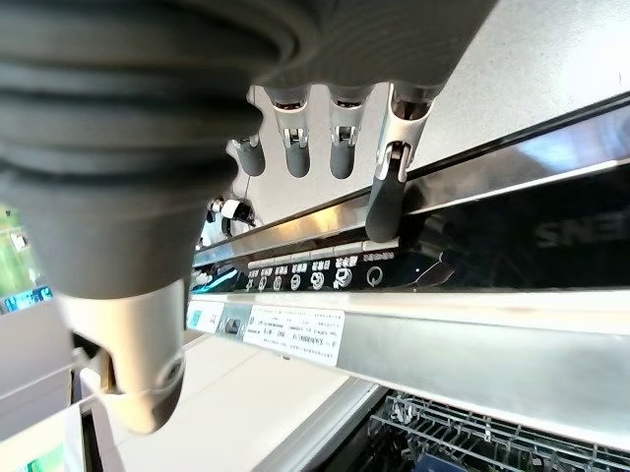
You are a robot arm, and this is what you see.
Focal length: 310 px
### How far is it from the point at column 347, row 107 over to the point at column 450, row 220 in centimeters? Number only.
6.9

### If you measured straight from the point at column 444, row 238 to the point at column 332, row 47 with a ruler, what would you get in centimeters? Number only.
7.6

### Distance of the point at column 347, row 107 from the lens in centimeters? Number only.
14.1

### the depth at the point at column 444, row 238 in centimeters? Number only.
11.3

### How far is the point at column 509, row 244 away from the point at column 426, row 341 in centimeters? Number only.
3.9

